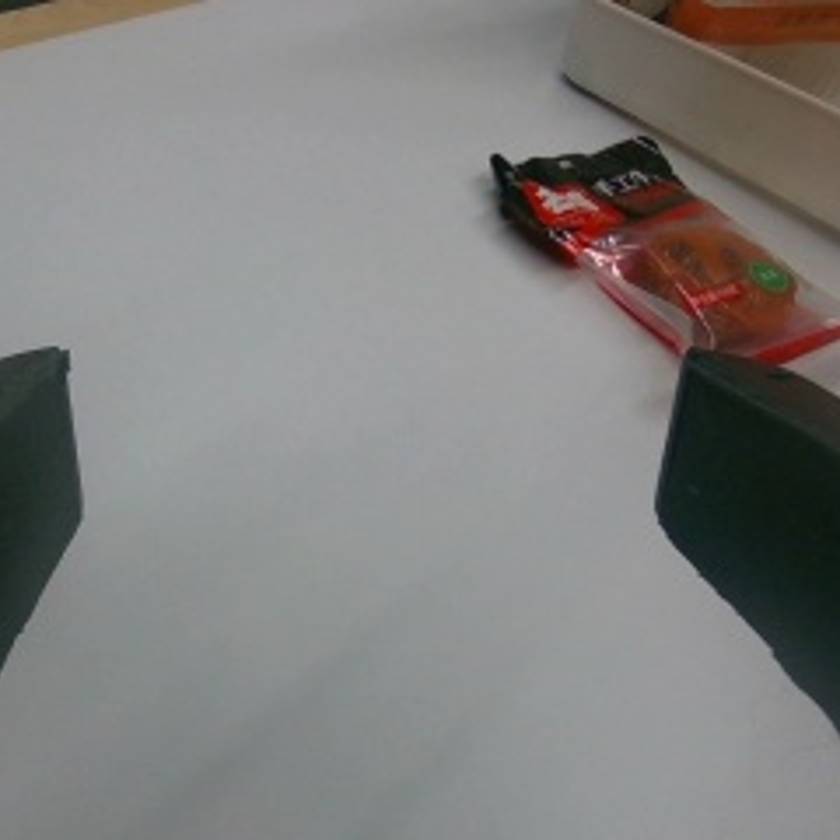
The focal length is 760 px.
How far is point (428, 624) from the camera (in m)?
0.21
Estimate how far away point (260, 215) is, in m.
0.32
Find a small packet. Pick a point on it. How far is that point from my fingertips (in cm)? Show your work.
Where the fingertips would meet: at (355, 387), depth ≈ 10.8 cm
Small packet: at (603, 204), depth ≈ 34.4 cm
Ahead = object depth − fingertip depth = 34.4 − 10.8 = 23.6 cm
Right of the fingertips ≈ 12.3 cm
Down from the fingertips ≈ -9.4 cm
Distance = √(ahead² + right² + down²) = √(23.6² + 12.3² + (-9.4)²) = 28.2 cm
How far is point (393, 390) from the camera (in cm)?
26.8
